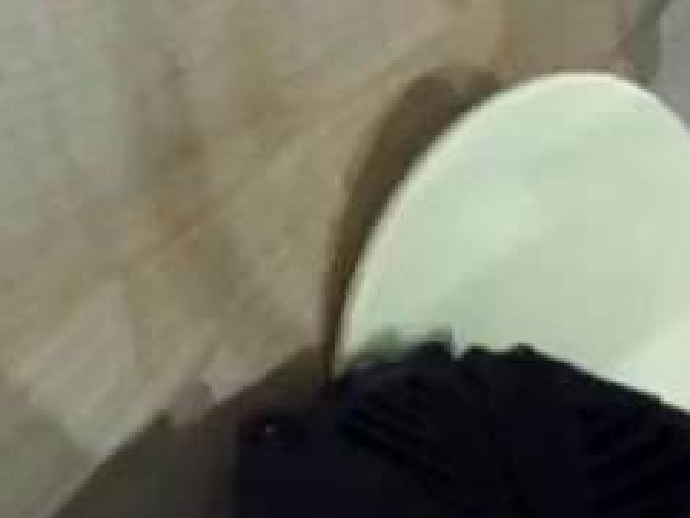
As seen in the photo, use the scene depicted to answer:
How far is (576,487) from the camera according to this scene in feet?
0.539

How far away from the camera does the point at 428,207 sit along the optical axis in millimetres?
199

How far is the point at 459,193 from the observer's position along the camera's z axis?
198 mm

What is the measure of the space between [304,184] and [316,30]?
0.026 meters

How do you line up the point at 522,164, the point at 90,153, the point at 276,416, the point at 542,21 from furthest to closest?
the point at 542,21 > the point at 522,164 > the point at 276,416 > the point at 90,153

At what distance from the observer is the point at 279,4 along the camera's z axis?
0.562ft

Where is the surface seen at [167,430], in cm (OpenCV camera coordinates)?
(-2.7, 2.6, 15.6)

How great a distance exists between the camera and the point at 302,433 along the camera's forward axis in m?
0.160

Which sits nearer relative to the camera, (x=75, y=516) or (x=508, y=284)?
(x=75, y=516)

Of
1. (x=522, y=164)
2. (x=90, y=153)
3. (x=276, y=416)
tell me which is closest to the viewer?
(x=90, y=153)

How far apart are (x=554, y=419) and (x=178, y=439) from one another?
6.2 centimetres

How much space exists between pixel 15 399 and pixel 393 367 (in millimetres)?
76

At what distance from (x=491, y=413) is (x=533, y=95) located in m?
0.061

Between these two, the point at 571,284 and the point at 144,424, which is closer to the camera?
the point at 144,424

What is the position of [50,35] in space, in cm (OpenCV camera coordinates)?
(-3.7, -2.8, 12.9)

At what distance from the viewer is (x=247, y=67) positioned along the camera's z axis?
0.542 feet

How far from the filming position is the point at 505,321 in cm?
20.9

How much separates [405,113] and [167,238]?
0.240 ft

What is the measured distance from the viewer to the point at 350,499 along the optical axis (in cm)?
14.8

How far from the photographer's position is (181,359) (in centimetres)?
15.7

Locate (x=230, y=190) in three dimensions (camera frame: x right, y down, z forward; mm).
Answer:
(-18, -11, 164)

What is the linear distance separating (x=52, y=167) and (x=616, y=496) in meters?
0.097

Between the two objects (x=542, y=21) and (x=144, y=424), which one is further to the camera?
(x=542, y=21)
